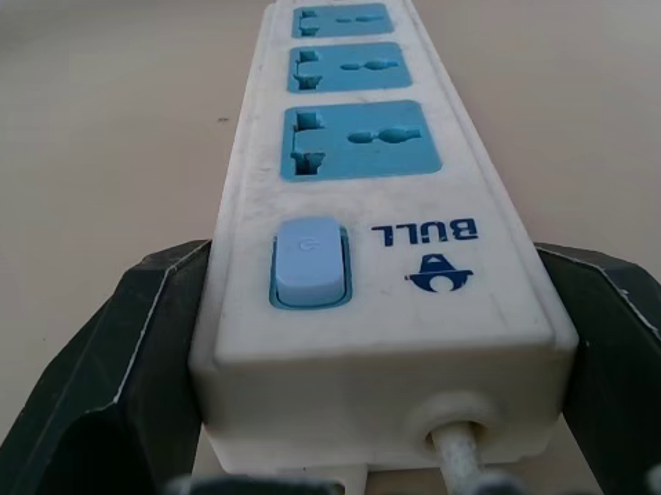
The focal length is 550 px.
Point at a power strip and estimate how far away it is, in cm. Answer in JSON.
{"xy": [381, 304], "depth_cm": 7.8}
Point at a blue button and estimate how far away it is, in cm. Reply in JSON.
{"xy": [308, 266], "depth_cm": 8.1}
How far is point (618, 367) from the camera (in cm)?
6.7
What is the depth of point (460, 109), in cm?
12.9
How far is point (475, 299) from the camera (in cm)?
7.8
